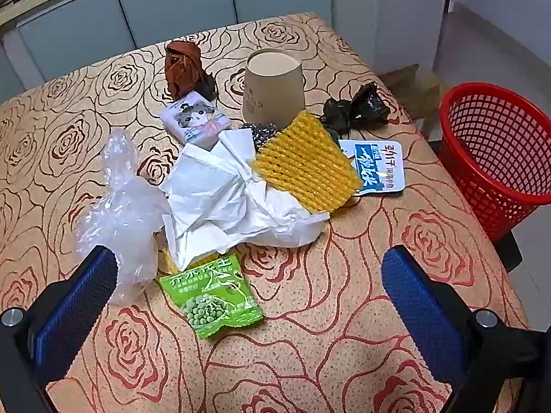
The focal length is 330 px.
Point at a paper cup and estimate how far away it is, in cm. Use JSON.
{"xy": [272, 98], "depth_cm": 29.4}
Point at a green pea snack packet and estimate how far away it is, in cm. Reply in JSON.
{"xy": [211, 293], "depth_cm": 21.2}
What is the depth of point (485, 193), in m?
0.29
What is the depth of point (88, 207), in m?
0.32
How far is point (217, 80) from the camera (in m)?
0.43
